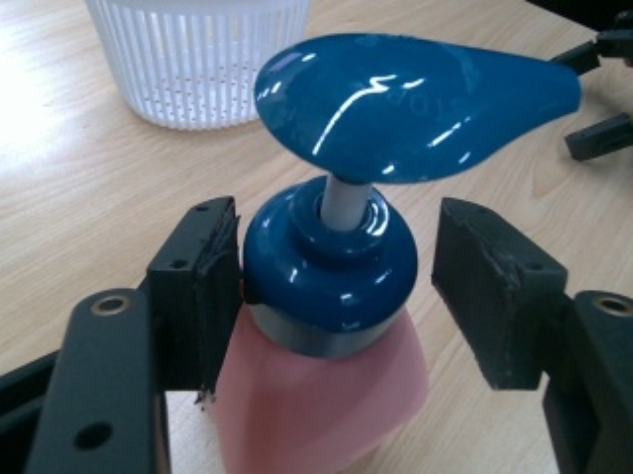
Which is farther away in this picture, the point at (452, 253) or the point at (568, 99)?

the point at (452, 253)

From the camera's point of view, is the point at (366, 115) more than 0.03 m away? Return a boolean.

true

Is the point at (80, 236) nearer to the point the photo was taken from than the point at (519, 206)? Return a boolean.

true

